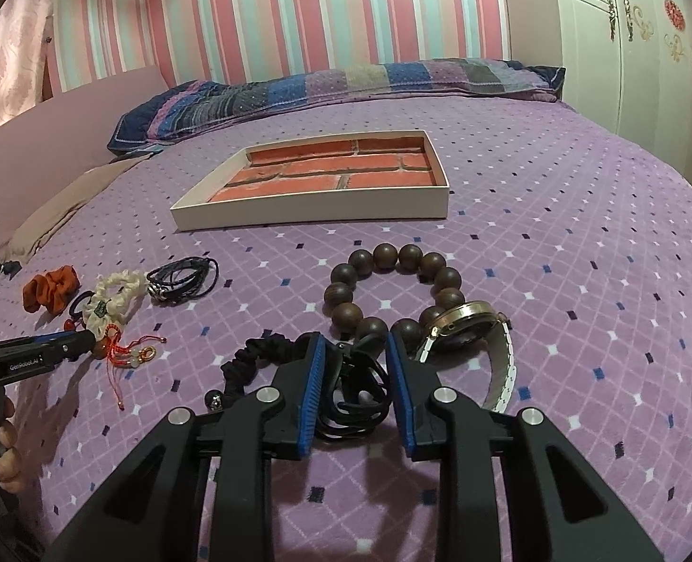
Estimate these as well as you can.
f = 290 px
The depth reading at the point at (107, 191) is 68.0 cm.
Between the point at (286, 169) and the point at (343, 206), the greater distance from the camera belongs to the point at (286, 169).
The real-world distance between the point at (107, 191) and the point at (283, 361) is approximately 95.4 cm.
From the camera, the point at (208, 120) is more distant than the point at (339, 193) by 76.2 cm.
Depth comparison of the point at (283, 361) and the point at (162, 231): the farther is the point at (162, 231).
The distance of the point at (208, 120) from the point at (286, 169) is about 93.6 cm.
